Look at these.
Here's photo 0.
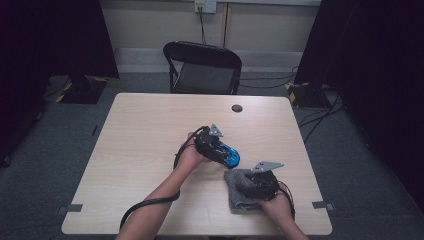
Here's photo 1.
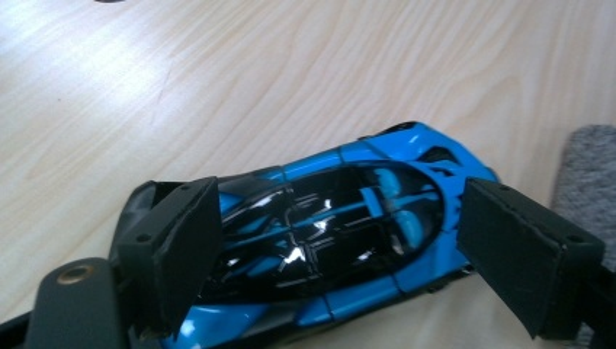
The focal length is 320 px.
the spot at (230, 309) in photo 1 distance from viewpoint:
101 millimetres
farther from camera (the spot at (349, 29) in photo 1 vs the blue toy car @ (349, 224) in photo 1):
The spot at (349, 29) in photo 1
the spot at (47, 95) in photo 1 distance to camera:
180 millimetres
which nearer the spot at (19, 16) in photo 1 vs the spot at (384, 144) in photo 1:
The spot at (384, 144) in photo 1
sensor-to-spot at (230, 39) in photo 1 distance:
200 millimetres
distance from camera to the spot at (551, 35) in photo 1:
199 millimetres
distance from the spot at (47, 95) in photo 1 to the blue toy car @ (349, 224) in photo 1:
189 millimetres
